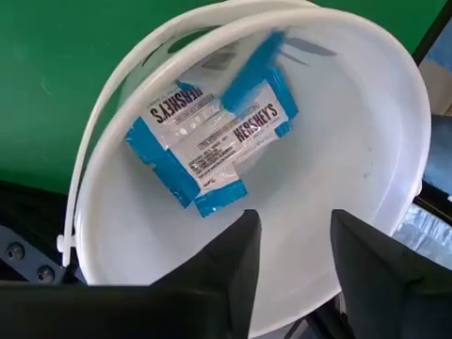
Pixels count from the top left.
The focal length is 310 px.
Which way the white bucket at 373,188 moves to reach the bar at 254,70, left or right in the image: left.
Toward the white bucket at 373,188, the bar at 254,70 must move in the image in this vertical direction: down.
